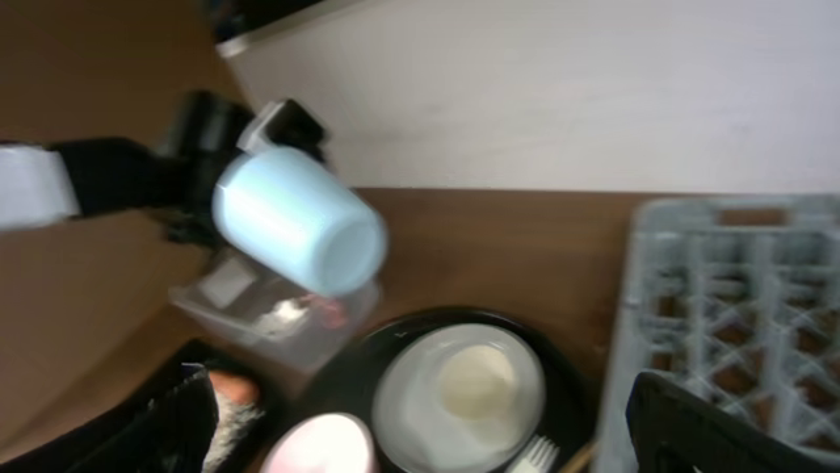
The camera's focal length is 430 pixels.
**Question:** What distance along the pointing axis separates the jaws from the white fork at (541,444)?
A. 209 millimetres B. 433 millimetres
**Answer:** A

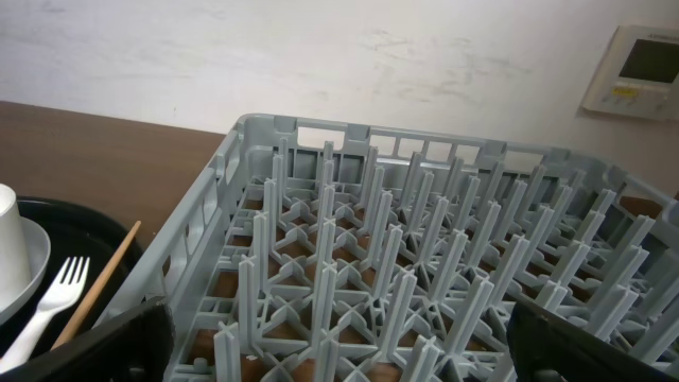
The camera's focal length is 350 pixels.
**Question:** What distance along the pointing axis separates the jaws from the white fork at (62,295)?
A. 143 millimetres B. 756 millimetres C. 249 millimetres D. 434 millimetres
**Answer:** A

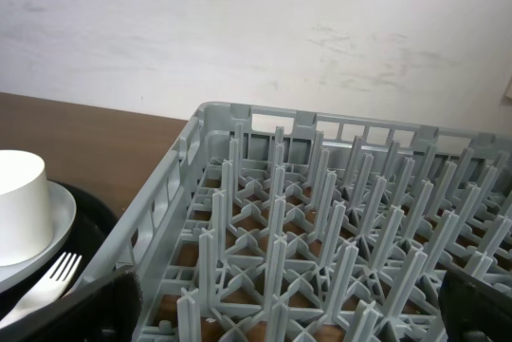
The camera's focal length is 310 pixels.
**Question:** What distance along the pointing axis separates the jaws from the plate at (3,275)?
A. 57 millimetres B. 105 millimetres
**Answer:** B

